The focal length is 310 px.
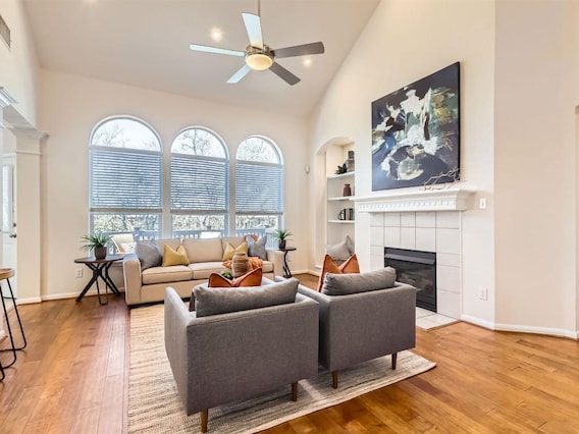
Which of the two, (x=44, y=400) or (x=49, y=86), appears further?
(x=49, y=86)

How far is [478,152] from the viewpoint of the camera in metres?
3.52

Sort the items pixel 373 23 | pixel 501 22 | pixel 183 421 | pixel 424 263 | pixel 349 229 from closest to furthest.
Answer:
1. pixel 183 421
2. pixel 501 22
3. pixel 424 263
4. pixel 373 23
5. pixel 349 229

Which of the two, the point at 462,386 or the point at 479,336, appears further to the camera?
the point at 479,336

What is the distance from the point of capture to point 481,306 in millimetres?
3512

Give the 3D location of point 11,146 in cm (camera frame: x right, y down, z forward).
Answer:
(-456, -116, 519)

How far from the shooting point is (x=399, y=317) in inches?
97.3

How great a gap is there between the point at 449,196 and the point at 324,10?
3.30 m

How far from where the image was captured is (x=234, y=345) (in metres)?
1.84

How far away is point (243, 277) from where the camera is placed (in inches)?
91.4

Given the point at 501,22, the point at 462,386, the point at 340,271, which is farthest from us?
the point at 501,22

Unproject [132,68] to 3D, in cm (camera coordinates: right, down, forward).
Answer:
(-247, -233, 493)

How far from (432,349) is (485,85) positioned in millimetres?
2909

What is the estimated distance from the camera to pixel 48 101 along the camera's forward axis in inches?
185

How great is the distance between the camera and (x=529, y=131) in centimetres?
325

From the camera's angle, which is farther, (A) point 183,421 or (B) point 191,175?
(B) point 191,175

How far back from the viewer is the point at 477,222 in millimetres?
3546

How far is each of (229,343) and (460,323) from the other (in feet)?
9.84

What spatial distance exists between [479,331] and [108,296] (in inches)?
201

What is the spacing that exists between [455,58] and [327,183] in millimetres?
3328

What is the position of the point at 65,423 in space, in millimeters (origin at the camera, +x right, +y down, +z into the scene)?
(-1366, 1261, 1922)

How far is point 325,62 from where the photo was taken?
5.56m

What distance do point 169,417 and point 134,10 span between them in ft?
15.5
